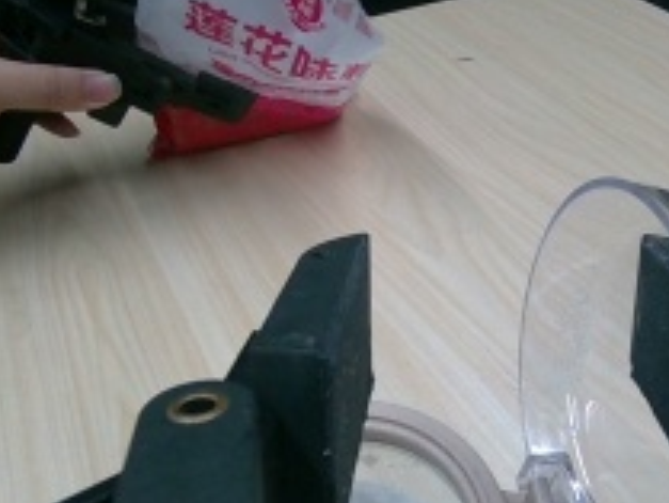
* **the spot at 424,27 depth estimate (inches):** 23.3
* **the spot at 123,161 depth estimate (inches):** 18.4
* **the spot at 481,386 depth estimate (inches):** 12.1
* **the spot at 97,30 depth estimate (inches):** 14.5
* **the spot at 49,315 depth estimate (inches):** 14.5
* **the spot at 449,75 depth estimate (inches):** 20.6
